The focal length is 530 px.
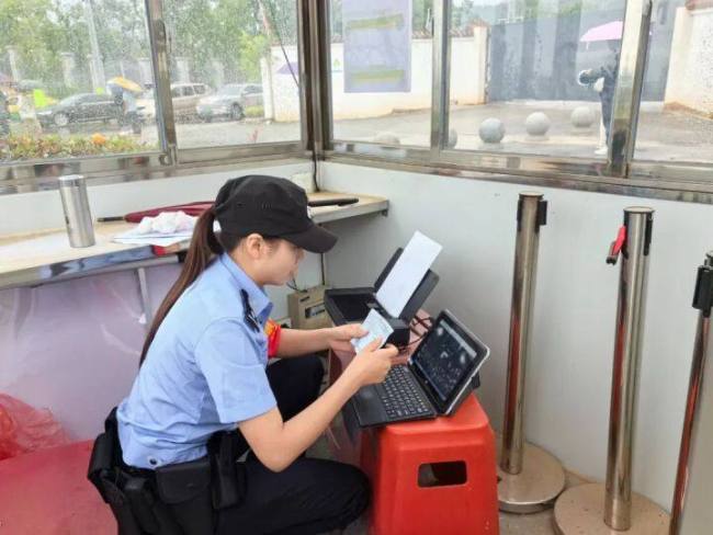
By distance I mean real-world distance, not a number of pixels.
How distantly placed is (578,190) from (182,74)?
145 cm

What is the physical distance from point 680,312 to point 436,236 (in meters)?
0.83

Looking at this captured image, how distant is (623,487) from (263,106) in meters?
1.88

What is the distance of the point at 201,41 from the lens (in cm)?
201

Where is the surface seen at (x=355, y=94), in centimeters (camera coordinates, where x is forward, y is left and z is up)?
(225, 0, 73)

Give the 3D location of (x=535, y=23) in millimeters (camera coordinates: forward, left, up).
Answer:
(1576, -530, 721)

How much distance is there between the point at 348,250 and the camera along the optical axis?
7.80 ft

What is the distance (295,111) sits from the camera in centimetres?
236

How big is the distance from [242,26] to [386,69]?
598mm

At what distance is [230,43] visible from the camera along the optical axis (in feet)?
6.87

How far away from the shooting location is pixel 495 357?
185 cm

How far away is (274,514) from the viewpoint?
1.15 meters

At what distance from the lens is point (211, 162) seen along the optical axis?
83.2 inches

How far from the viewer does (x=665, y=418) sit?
1.44 m

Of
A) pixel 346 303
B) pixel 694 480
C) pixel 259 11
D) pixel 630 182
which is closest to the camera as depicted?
pixel 694 480

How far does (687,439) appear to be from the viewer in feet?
3.77

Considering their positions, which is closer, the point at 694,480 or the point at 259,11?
the point at 694,480

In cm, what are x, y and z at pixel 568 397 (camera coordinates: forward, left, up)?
(166, -66, -40)

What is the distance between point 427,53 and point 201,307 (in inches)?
52.0

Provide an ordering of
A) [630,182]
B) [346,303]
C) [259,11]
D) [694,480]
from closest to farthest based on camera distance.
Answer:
[694,480], [630,182], [346,303], [259,11]

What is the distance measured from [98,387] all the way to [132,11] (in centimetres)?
127

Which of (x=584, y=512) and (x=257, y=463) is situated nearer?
(x=257, y=463)

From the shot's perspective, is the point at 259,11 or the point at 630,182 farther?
the point at 259,11
